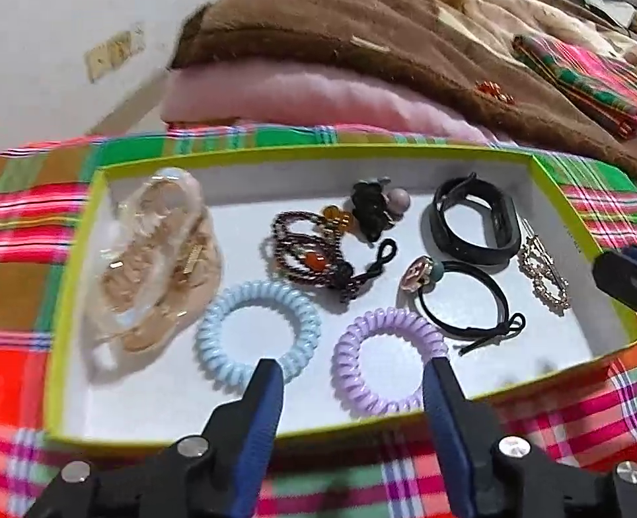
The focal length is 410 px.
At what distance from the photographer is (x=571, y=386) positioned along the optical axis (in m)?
0.173

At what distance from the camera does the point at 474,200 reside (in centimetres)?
25.4

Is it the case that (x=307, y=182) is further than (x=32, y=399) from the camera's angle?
Yes

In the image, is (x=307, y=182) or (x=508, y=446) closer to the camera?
(x=508, y=446)

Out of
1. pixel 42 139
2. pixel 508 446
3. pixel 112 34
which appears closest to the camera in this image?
pixel 508 446

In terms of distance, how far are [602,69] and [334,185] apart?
762 millimetres

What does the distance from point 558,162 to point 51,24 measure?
1.019 meters

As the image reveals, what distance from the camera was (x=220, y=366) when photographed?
167mm

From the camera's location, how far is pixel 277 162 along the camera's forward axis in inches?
8.90

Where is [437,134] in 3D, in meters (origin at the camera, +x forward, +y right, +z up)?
(0.383, 0.118, 0.125)

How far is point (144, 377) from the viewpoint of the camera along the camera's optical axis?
6.46 inches

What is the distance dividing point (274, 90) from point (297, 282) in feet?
0.840

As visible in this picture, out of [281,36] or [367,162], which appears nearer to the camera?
[367,162]

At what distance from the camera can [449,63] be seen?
1.445 feet

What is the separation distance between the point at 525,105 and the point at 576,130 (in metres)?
0.075

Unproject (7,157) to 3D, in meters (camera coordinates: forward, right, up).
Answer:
(0.250, -0.253, 0.081)

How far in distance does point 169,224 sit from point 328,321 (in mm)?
86

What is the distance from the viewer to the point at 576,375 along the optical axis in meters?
0.166

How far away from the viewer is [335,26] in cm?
38.5

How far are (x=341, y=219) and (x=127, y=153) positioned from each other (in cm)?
15.8

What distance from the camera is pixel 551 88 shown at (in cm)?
49.2

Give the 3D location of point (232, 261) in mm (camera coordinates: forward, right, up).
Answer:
(208, -45, -1)

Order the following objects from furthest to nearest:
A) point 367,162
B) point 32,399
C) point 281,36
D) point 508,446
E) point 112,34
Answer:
point 112,34, point 281,36, point 367,162, point 32,399, point 508,446
